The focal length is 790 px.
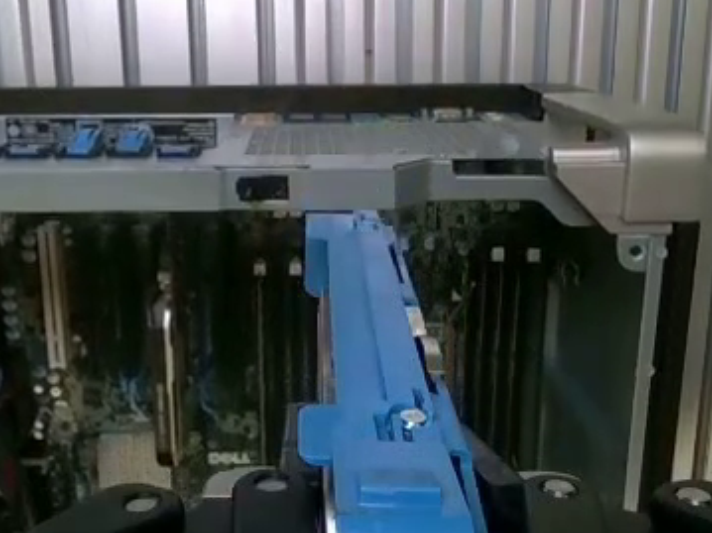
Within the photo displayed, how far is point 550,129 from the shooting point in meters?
0.375

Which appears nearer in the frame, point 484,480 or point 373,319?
point 484,480

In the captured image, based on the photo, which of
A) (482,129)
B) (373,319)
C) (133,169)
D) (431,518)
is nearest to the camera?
(431,518)

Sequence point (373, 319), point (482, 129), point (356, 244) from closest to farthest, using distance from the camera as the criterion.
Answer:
point (373, 319)
point (356, 244)
point (482, 129)

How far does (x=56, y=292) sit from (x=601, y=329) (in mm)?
301

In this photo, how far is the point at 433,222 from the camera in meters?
0.464

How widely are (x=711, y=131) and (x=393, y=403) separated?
16.11 inches

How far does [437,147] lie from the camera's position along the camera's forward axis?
33.5 cm

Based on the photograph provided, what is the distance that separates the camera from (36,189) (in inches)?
11.32

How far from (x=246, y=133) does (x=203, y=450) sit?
22.6cm

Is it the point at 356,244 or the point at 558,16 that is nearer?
the point at 356,244

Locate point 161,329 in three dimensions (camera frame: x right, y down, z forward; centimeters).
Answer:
(-9.9, 3.2, 39.8)

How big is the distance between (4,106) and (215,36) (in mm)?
124

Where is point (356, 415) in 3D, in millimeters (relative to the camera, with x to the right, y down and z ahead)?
(0, 25, 137)

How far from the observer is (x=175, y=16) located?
0.430 meters

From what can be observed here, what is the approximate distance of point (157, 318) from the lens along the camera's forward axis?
1.313 ft

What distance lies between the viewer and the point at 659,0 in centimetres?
45.0

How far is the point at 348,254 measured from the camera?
217 mm

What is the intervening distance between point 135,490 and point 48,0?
1.269 ft

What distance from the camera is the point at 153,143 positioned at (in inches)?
13.03

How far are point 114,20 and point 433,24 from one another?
0.182 m

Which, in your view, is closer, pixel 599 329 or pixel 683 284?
pixel 683 284

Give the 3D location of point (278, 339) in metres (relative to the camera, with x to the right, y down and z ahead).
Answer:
(-0.047, 0.043, 0.475)
